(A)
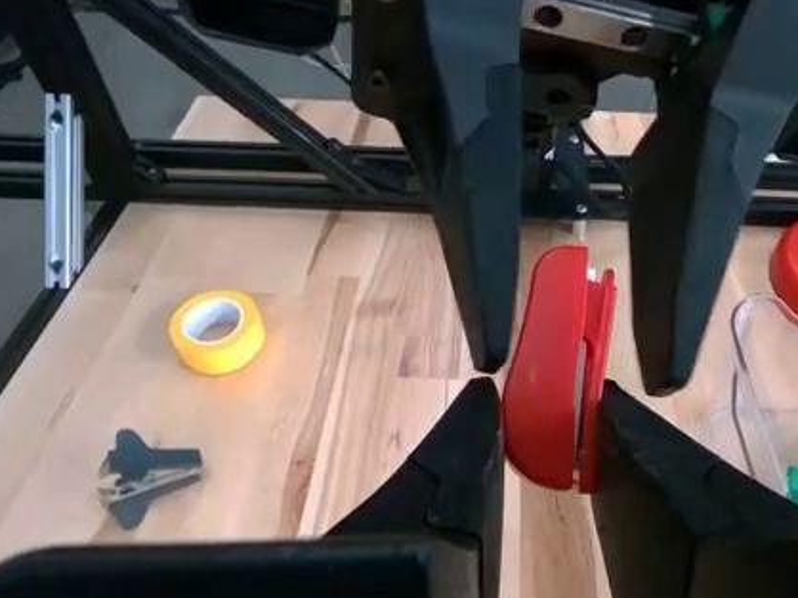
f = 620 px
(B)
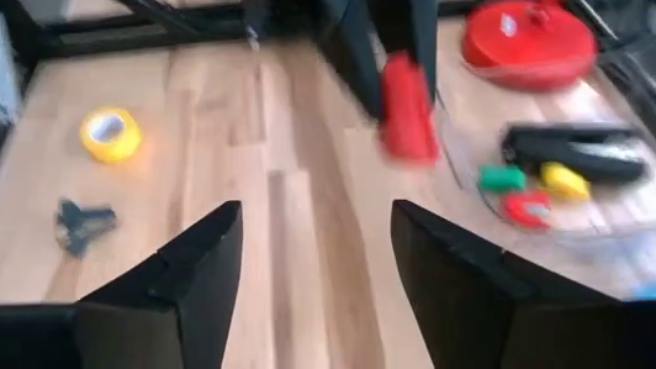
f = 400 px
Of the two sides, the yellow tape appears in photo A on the left.
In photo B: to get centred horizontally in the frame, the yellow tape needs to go right.
